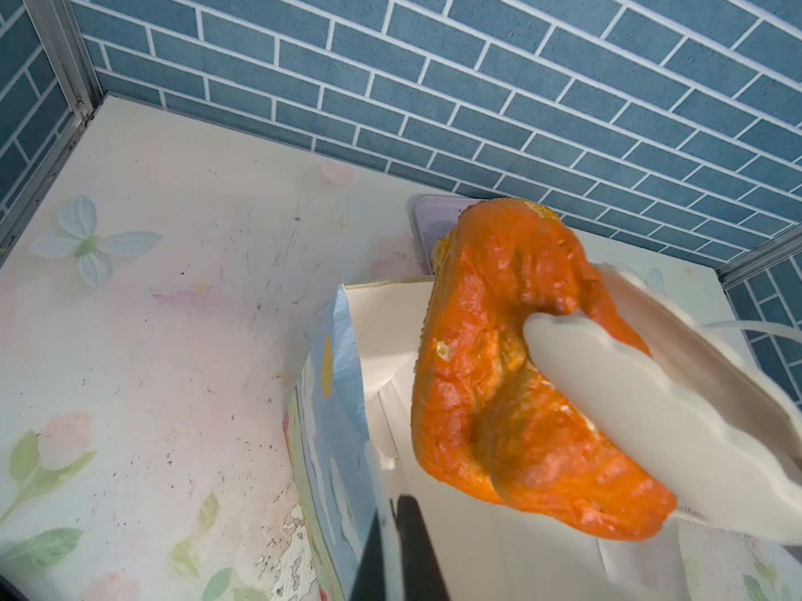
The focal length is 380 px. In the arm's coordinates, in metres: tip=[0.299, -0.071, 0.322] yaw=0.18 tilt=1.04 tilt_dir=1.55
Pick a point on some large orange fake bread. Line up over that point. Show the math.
Large orange fake bread: at (500, 383)
Where the gripper would land: (325, 526)
Offset right in the picture ≈ 0.035 m
Offset up in the picture ≈ 0.034 m
Picture right, in the arm's axes = (cos(yaw), sin(yaw)) = (cos(0.18), sin(0.18)) = (0.984, 0.179)
Picture up, in the arm's axes = (-sin(yaw), cos(yaw)) = (-0.179, 0.984)
Move = offset right * picture right + offset up * picture up = 0.035 * (0.984, 0.179) + 0.034 * (-0.179, 0.984) = (0.028, 0.040) m
Goal = tip + move = (0.299, -0.071) + (0.028, 0.040) = (0.327, -0.031) m
Length of the move = sqrt(0.028^2 + 0.040^2) = 0.049 m
Lined up before moving (within 0.02 m)? 0.049 >= 0.02, so no
